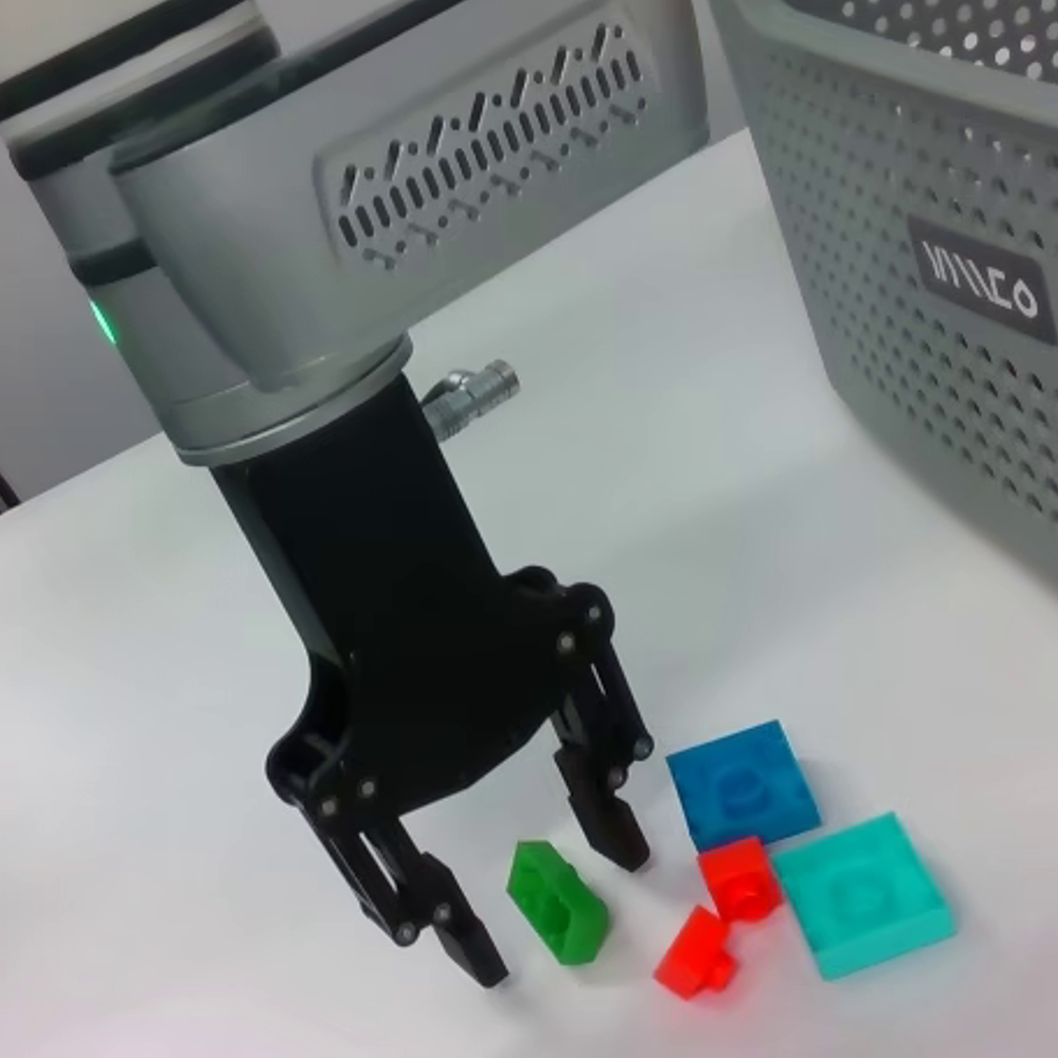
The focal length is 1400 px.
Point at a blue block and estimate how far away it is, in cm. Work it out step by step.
Location: (741, 785)
Opposite edges: (685, 810), (800, 772)
Size in the image = sqrt((800 - 685)**2 + (810 - 772)**2) = 121 px
True size ~ 3.1 cm
Distance from the camera = focal length * true size / size in the image = 1400 * 3.1 / 121 = 35.9 cm
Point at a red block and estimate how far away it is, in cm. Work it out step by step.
Location: (741, 878)
Opposite edges: (710, 895), (771, 871)
Size in the image = sqrt((771 - 710)**2 + (895 - 871)**2) = 66 px
True size ~ 1.5 cm
Distance from the camera = focal length * true size / size in the image = 1400 * 1.5 / 66 = 31.8 cm
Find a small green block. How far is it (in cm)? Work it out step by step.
Location: (564, 912)
Opposite edges: (515, 859), (597, 950)
Size in the image = sqrt((597 - 515)**2 + (950 - 859)**2) = 122 px
True size ~ 3.2 cm
Distance from the camera = focal length * true size / size in the image = 1400 * 3.2 / 122 = 36.7 cm
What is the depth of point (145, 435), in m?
0.873
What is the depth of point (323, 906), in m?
0.407
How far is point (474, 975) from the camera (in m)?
0.343
